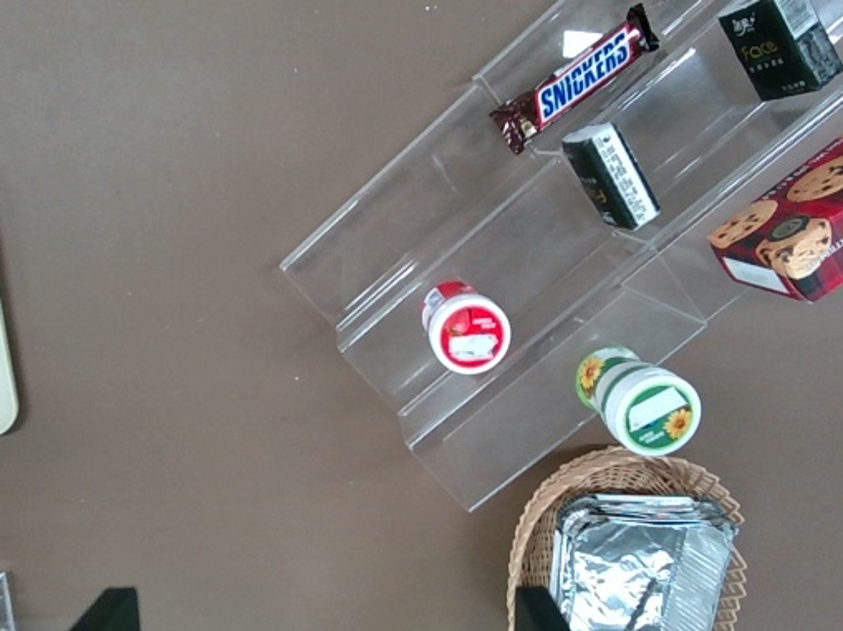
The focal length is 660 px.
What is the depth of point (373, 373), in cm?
59.9
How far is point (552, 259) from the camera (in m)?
0.59
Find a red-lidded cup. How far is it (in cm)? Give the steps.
Location: (466, 328)
Opposite edges: (435, 355), (490, 300)
Apparent size = sqrt((490 - 435)^2 + (355 - 300)^2) = 78 px
Real size ≈ 4.7 cm
Depth = focal length * real size / apparent size = 660 * 4.7 / 78 = 39.8 cm
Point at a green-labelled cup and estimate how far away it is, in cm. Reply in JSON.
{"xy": [640, 401], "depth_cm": 37.7}
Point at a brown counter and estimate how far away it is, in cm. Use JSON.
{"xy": [216, 173], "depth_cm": 55.7}
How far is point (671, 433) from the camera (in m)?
0.38
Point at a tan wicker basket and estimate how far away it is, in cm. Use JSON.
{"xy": [537, 539], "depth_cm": 65.7}
